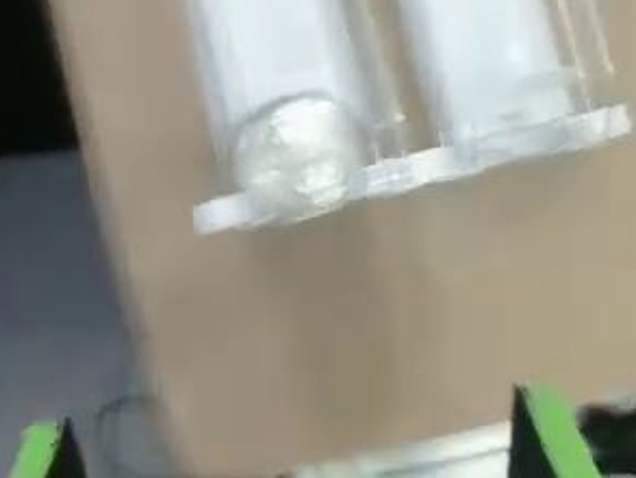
Query: Is the point at (218, 466) more in the foreground than the point at (77, 229)? Format: JSON
Result: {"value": true}
Query: Estimate the true distance between the point at (624, 87) and the point at (218, 466). (in m) No need to be exact. Format: JSON
Result: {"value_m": 0.3}
Query: Is it the point at (624, 87) or the point at (22, 379) that's closer to the camera? Format: JSON
Result: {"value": "point at (624, 87)"}
Query: Depth estimate for the point at (22, 303), please. (in m) No need to be exact. Format: JSON
Result: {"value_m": 1.4}
Query: Work out how far the point at (539, 185) is from the camera's viewpoint. (in m) No need to be exact. Format: JSON
Result: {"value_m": 0.4}
Query: Report the depth value at the point at (72, 326). (in m) No need to be exact. Format: JSON
Result: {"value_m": 1.4}
